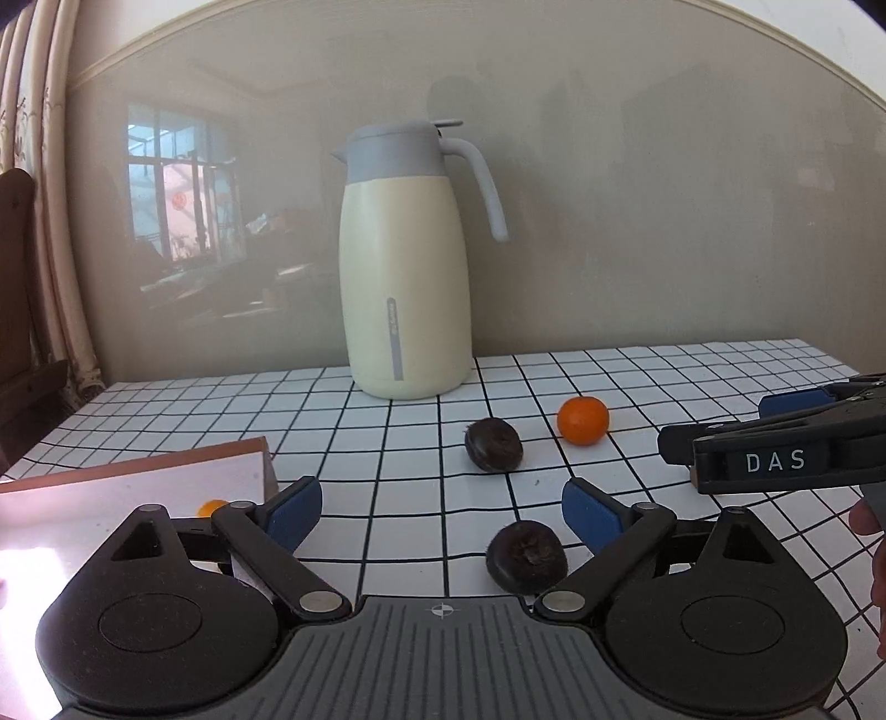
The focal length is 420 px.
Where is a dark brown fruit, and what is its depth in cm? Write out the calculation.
Position in the image: (493, 443)
Edge pixels: (485, 419), (502, 472)
Span in pixels = √((502 - 485)² + (472 - 419)²) = 56 px
Actual span ≈ 4.0 cm
Distance = focal length × actual span / span in pixels = 420 × 4.0 / 56 = 30.0 cm
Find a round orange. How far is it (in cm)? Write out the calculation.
Position in the image: (582, 418)
Edge pixels: (583, 396), (583, 445)
Span in pixels = 445 - 396 = 49 px
Actual span ≈ 3.8 cm
Distance = focal length × actual span / span in pixels = 420 × 3.8 / 49 = 32.6 cm
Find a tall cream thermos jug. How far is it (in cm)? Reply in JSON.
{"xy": [401, 241], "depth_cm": 35.3}
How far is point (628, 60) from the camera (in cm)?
38.3
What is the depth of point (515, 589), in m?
0.182
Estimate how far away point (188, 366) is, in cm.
53.7
